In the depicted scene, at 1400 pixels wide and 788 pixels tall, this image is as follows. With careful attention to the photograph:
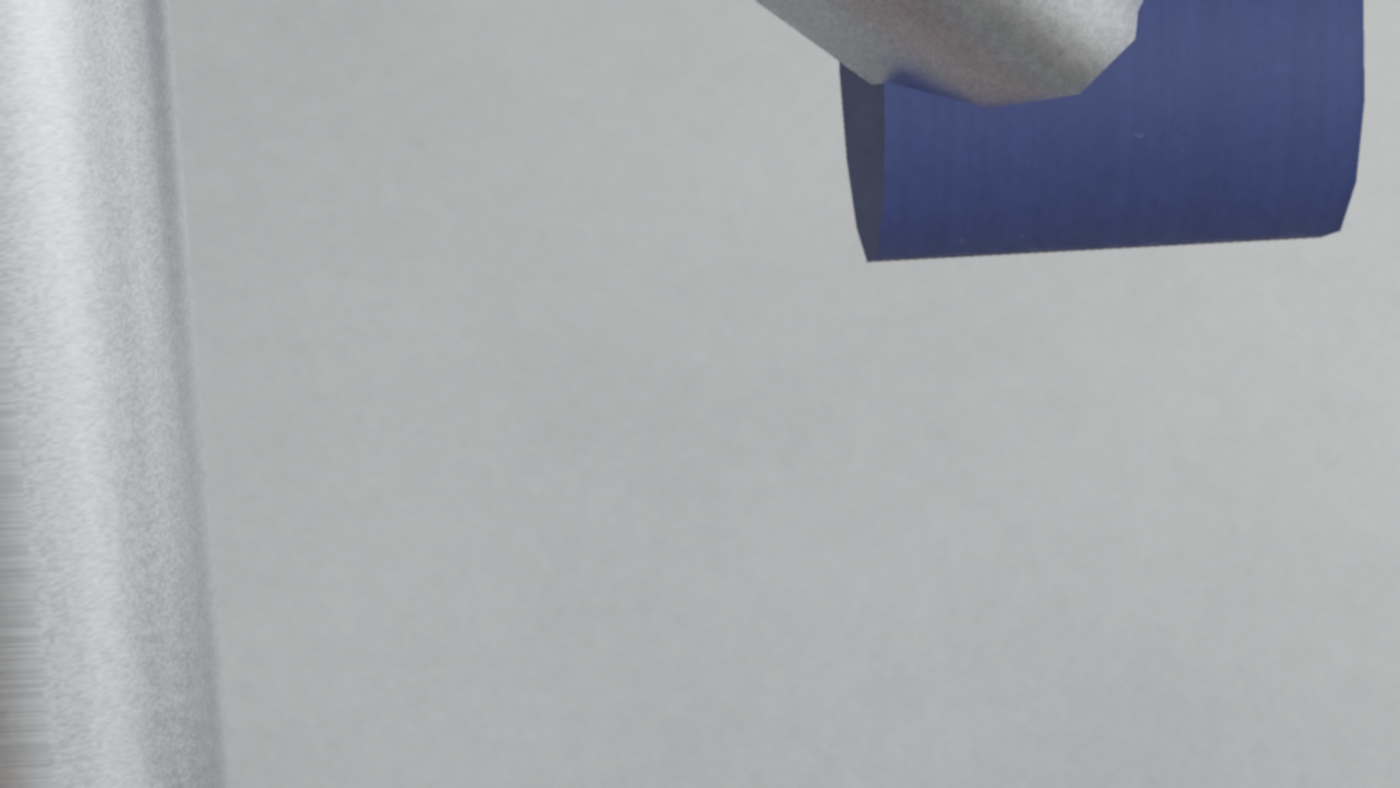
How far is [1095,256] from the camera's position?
2.836ft

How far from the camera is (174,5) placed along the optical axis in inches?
35.80

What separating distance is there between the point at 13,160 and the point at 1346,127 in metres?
0.20

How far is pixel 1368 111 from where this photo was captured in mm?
892

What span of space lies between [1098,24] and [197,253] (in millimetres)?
338

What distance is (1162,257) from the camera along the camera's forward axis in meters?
0.86

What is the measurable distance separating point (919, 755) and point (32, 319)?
0.35 m

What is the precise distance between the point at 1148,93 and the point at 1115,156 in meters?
0.01

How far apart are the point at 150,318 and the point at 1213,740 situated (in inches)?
14.11

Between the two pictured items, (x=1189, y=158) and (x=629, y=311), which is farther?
(x=629, y=311)

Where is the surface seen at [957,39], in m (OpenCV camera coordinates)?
(0.033, -0.046, 0.554)

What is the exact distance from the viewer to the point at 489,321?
851mm

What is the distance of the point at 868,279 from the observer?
2.820 ft

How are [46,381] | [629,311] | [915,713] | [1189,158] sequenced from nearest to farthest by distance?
[46,381], [1189,158], [915,713], [629,311]

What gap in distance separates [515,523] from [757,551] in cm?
4.7

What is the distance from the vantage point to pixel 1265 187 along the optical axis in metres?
0.58

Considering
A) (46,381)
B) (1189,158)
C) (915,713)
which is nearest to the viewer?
(46,381)

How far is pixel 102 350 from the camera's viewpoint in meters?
0.47

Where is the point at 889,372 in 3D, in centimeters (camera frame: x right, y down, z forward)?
(3.7, -0.4, 84.3)

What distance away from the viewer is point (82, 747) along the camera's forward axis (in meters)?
0.48

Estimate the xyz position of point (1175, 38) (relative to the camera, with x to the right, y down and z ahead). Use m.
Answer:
(0.063, -0.047, 0.568)

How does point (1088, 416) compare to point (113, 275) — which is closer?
point (113, 275)
